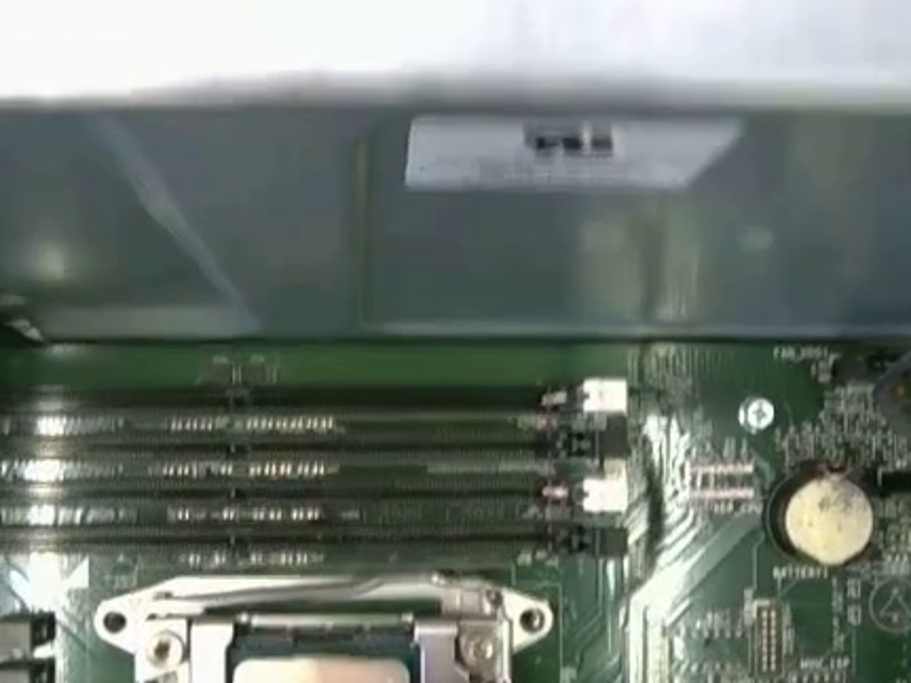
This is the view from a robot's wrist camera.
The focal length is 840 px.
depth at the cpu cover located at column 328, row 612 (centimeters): 19
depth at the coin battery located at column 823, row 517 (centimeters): 19
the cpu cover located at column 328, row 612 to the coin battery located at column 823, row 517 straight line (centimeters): 11
